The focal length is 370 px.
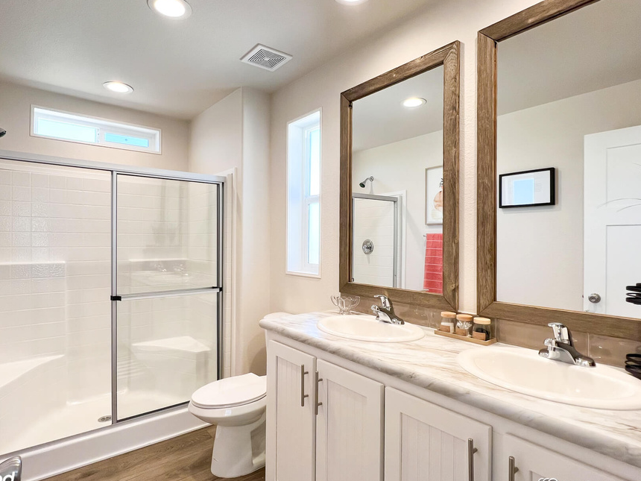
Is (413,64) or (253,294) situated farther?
(253,294)

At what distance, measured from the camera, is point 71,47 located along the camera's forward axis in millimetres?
2155

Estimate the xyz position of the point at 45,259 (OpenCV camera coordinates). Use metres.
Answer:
(-1.96, 0.13, 2.52)

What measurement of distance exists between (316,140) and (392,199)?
3.13 ft

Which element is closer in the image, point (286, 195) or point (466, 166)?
point (466, 166)

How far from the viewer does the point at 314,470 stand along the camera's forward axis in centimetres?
153

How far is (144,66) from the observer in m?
2.42

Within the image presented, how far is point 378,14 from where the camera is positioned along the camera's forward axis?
1.90m

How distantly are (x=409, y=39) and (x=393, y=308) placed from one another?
1371mm

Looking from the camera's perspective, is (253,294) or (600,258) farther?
(253,294)

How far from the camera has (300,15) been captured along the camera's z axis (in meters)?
1.91

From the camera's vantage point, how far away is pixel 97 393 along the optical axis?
2.56 metres

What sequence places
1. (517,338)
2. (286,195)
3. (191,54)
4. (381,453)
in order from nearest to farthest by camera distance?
1. (381,453)
2. (517,338)
3. (191,54)
4. (286,195)

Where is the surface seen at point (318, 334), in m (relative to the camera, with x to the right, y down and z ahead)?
(-0.01, 0.41, 1.60)

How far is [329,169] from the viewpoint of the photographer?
234 centimetres

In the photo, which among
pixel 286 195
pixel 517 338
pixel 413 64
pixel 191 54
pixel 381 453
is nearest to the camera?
pixel 381 453

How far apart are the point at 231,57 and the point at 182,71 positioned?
1.40 feet

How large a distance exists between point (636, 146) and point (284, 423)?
171cm

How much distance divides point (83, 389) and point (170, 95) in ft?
7.66

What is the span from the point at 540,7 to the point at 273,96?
1.84 metres

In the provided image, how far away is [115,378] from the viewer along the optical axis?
7.84 feet

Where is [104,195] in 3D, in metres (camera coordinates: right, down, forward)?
(-1.46, -0.30, 2.41)

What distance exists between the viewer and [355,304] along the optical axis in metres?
2.09
